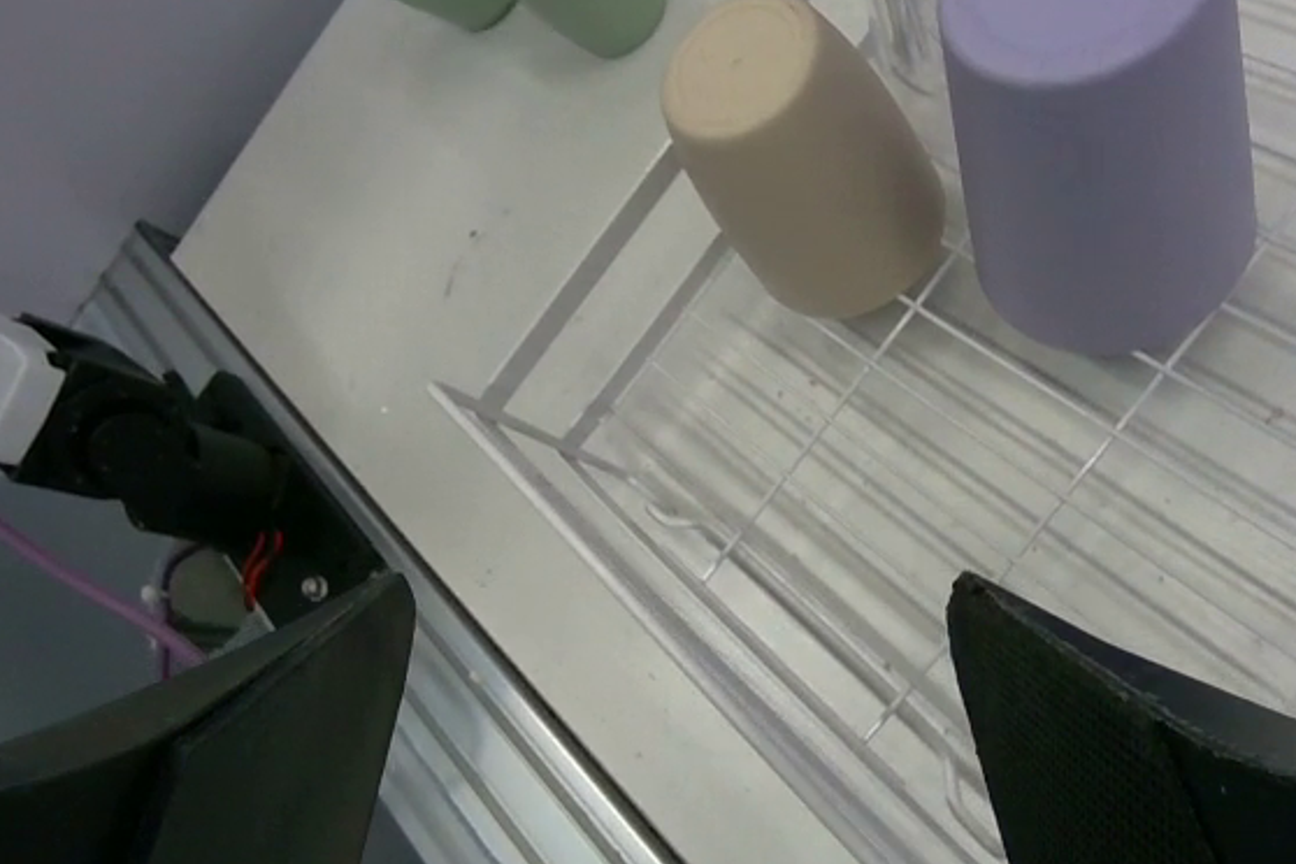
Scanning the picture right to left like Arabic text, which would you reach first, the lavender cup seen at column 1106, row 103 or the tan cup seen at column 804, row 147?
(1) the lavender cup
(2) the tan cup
(1)
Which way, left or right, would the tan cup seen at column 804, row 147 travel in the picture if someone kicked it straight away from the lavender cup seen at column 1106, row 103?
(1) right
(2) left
(2)
